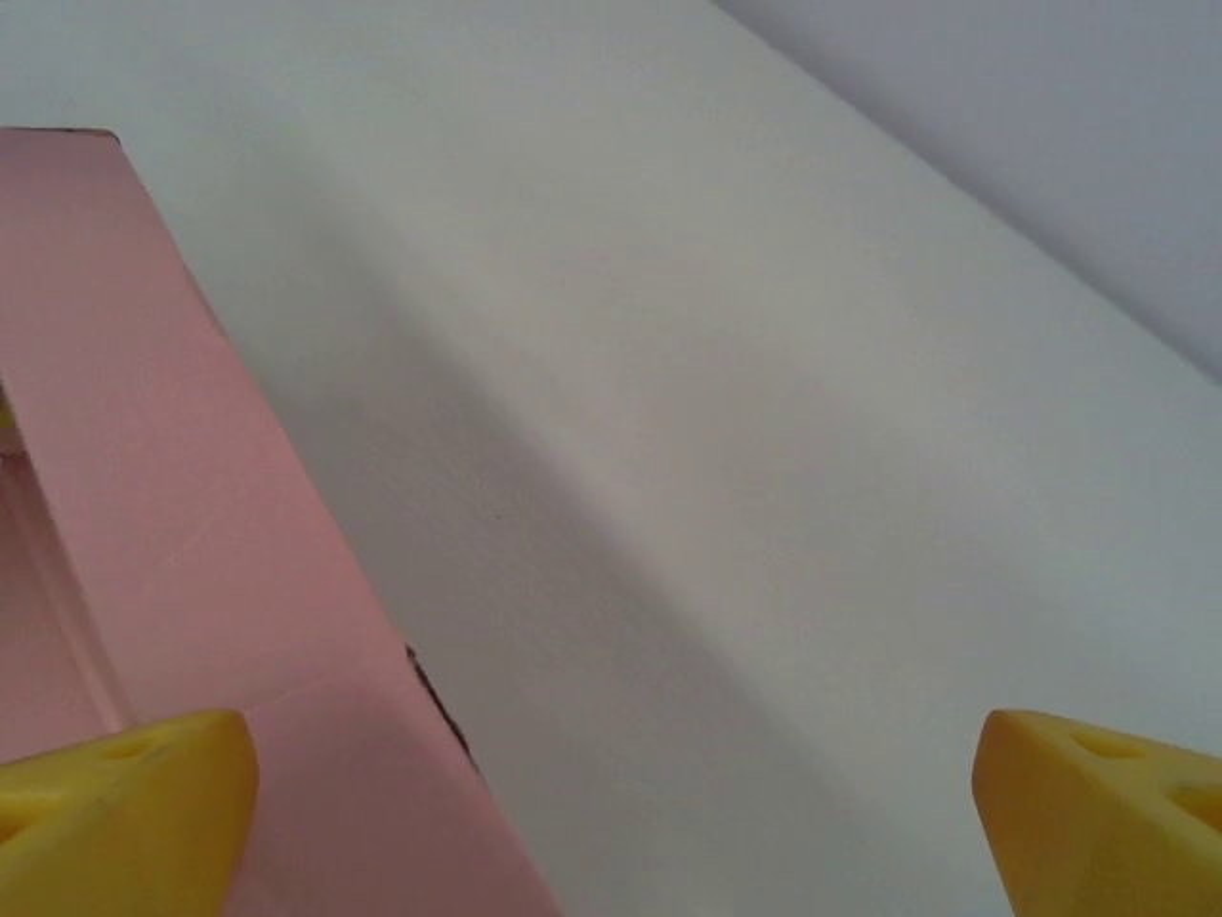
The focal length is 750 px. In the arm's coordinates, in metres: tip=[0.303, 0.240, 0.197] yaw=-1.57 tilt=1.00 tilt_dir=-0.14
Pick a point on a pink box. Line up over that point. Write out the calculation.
Pink box: at (174, 518)
Going straight down, the gripper lands at: (505, 837)
Gap right in the picture ~ -0.072 m
Gap up in the picture ~ 0.038 m
Picture right, in the arm's axes = (cos(yaw), sin(yaw)) = (cos(-1.57), sin(-1.57)) = (0.001, -1.000)
Picture up, in the arm's axes = (-sin(yaw), cos(yaw)) = (1.000, 0.001)
Move = gap right * picture right + gap up * picture up = -0.072 * (0.001, -1.000) + 0.038 * (1.000, 0.001) = (0.038, 0.072) m
Goal = tip + move = (0.303, 0.240) + (0.038, 0.072) = (0.341, 0.312) m
Distance to move = sqrt(0.038**2 + 0.072**2) = 0.081 m
Lined up already (within 0.02 m)? 0.081 >= 0.02, so no
